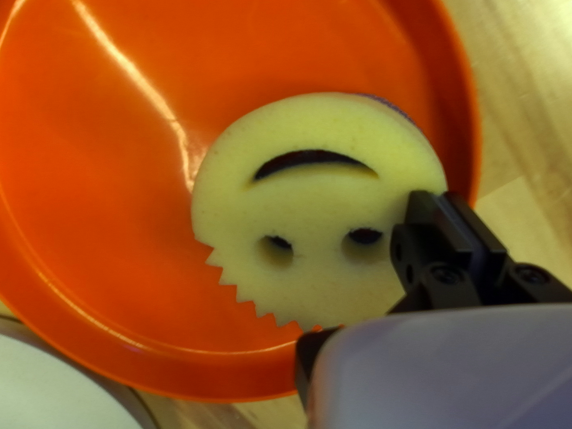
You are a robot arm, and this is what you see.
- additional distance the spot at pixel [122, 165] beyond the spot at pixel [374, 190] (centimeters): 5.5
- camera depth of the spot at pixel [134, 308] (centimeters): 24.1
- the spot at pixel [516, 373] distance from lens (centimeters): 6.9
